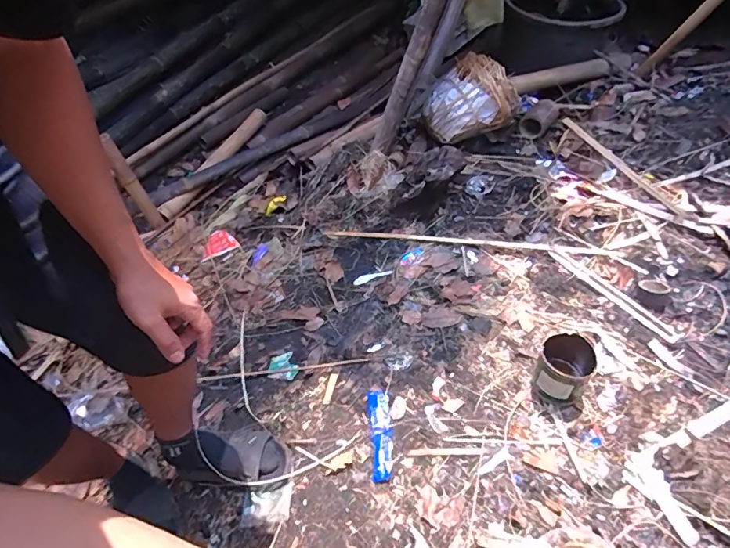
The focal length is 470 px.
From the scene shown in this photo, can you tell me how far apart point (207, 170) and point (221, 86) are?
0.741m

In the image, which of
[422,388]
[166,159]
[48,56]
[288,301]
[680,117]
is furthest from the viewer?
[166,159]

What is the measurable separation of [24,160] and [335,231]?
1.095 m

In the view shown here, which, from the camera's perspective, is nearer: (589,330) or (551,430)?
(551,430)

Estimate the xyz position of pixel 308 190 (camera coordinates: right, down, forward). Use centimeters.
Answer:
(-19.7, -29.3, 164.6)

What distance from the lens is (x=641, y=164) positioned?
1.475 metres

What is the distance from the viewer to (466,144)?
166.1cm

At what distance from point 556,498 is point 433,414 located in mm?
269

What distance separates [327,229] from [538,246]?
653 mm

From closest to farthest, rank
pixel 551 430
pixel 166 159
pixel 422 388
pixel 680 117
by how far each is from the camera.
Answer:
pixel 551 430
pixel 422 388
pixel 680 117
pixel 166 159

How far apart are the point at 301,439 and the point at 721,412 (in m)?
0.836

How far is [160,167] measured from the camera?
2.138 meters

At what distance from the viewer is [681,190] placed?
4.270ft

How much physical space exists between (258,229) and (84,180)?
125.0 cm

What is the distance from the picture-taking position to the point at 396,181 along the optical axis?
5.143 feet

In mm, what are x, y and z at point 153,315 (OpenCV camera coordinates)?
(-235, 46, 520)

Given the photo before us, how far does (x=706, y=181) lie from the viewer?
132.2cm

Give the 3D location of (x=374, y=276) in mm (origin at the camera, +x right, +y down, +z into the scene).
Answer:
(27, 8, 1300)

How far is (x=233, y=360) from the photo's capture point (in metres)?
1.251

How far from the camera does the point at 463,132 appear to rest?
1554mm

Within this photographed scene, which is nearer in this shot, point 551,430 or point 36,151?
point 36,151

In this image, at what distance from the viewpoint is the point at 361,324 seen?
120.8cm

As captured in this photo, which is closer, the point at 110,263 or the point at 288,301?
the point at 110,263
